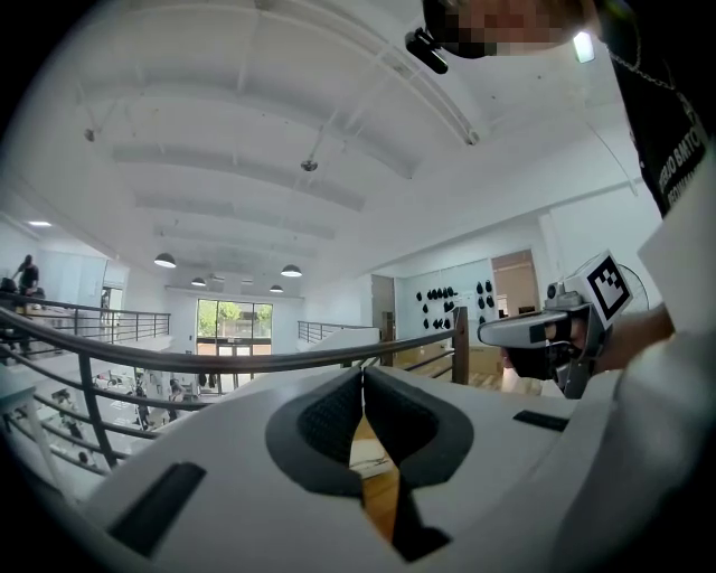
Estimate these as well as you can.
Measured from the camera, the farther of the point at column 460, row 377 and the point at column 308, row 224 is the point at column 308, row 224.
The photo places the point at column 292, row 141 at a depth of 2.03 metres.
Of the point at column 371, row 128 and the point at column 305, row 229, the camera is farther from the point at column 305, row 229.
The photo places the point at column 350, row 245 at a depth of 4.19 metres.
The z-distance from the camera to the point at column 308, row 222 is 4.37 metres.
